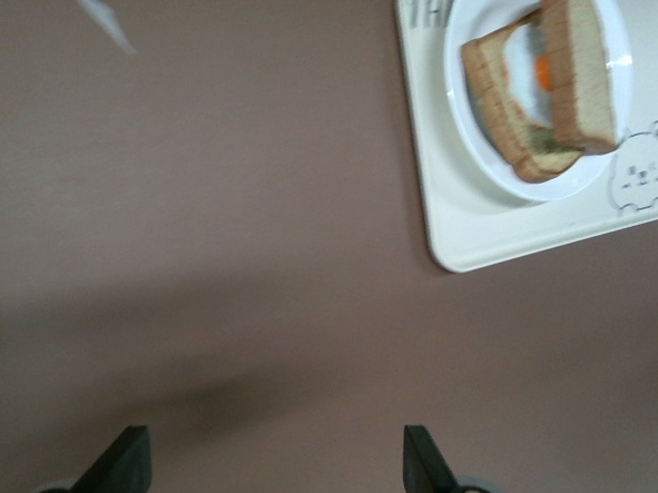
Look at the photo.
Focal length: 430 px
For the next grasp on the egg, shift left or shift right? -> right
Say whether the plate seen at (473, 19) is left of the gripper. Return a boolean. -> false
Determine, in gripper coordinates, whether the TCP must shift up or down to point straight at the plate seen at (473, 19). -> up
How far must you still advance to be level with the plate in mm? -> 240 mm
